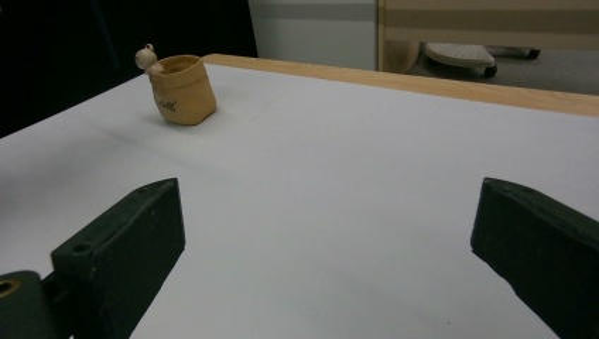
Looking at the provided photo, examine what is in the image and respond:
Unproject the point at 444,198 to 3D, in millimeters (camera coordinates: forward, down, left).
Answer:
(256, 25, -122)

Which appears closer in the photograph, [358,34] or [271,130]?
[271,130]

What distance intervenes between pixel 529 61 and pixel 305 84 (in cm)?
184.9

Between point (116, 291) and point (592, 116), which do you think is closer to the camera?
point (116, 291)

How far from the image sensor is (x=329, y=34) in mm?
1535

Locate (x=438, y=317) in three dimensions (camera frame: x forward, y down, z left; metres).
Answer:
(0.183, 0.089, -0.084)

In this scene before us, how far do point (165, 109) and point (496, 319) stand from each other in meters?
0.417

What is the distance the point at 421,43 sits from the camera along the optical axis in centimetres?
189.9

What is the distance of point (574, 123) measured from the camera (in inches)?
12.15

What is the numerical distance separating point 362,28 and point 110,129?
1.291 metres

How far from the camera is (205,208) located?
0.945 ft

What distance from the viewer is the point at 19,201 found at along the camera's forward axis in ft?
1.110

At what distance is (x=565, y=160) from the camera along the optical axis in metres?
0.270

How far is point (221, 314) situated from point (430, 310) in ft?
0.439

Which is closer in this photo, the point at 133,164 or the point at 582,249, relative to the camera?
the point at 582,249

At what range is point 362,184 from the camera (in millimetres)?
284

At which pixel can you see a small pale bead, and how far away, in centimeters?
[147, 55], 39.0 centimeters

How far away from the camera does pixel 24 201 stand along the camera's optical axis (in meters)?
0.337
